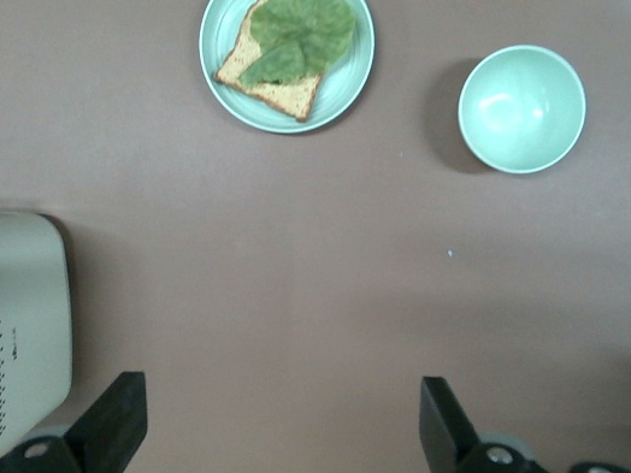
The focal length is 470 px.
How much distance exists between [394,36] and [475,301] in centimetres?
33.3

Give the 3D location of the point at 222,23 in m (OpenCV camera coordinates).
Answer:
(-0.109, -0.249, 0.535)

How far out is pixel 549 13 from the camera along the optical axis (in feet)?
1.77

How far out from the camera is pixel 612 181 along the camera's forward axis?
55.6 cm

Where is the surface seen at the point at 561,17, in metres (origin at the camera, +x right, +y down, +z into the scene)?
(0.289, -0.257, 0.538)

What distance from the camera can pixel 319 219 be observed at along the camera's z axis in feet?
1.86

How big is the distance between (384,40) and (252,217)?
0.26 meters

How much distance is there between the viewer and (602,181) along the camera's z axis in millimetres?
557

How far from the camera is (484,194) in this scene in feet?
1.84

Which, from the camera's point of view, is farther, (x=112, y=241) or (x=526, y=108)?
(x=112, y=241)

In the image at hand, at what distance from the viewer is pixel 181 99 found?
55.6cm

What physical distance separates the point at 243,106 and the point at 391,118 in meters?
0.18

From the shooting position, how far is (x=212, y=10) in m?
0.53

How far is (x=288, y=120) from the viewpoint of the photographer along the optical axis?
54.7 centimetres

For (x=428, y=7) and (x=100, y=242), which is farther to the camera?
(x=100, y=242)

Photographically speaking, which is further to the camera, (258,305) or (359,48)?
(258,305)

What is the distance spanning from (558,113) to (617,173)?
0.11m

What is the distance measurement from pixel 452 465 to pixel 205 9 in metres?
0.56

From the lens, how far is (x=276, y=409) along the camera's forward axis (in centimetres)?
59.2

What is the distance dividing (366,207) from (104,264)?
332 mm

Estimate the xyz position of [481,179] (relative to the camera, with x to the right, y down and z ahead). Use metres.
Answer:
(0.199, -0.068, 0.559)
